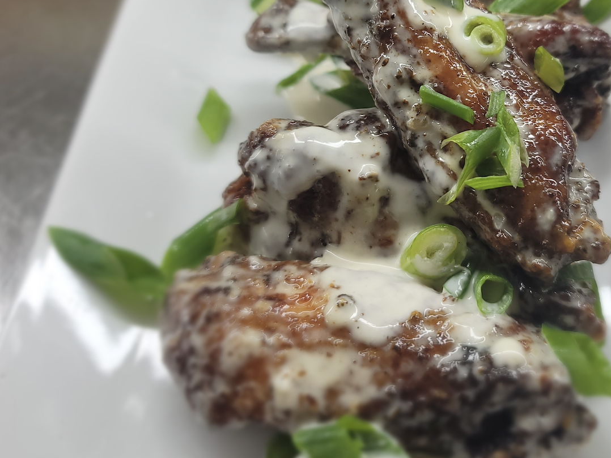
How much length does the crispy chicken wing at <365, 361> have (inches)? Approximately 3.3 inches.
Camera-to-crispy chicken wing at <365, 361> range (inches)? Approximately 7.9 inches.
